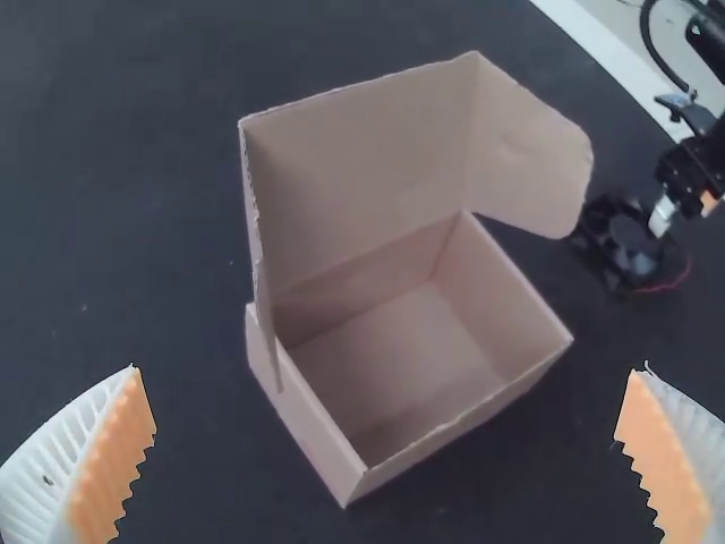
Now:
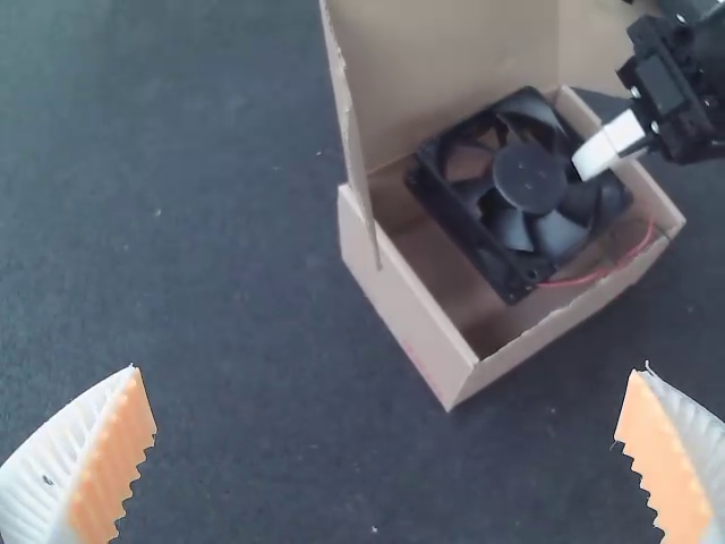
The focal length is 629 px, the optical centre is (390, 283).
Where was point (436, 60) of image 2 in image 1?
[342, 191]
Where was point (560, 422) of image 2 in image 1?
[447, 520]
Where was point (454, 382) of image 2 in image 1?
[347, 485]
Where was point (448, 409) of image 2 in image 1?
[343, 506]
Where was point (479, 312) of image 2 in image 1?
[373, 418]
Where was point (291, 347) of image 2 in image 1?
[201, 443]
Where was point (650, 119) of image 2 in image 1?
moved
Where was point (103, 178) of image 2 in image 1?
[35, 266]
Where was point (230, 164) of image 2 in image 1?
[150, 266]
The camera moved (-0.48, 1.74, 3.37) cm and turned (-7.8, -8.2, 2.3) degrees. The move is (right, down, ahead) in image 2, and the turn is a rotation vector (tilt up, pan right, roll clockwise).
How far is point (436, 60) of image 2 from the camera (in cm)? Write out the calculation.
In image 1: (342, 191)
Lens distortion: too large to triangulate
Estimated depth ~ 31.1 cm
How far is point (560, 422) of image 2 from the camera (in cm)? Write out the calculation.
In image 1: (447, 520)
Lens distortion: too large to triangulate
Estimated depth ~ 38.4 cm
